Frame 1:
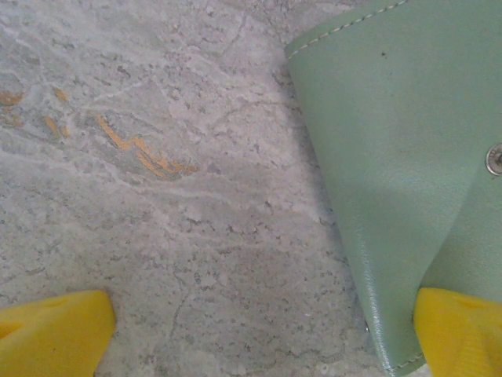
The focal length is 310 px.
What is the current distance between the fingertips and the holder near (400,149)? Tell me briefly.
The gap is 2.4 inches.
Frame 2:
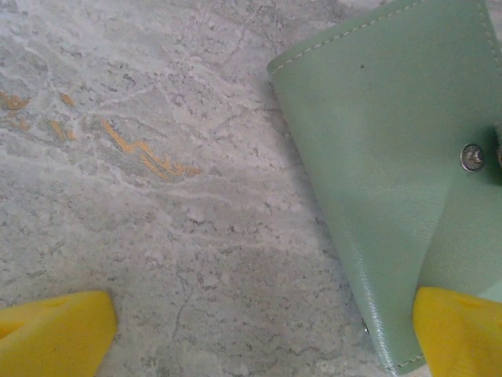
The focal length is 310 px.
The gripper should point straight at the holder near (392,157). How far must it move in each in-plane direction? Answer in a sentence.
The move is 1.5 inches to the right and 1.7 inches up.
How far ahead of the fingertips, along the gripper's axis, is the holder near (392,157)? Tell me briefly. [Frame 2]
I'd say 0.5 inches.
